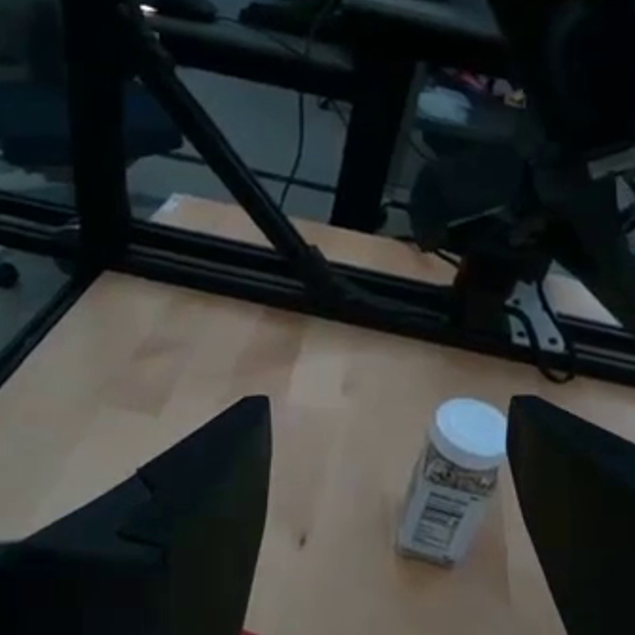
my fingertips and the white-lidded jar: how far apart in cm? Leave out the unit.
25.5
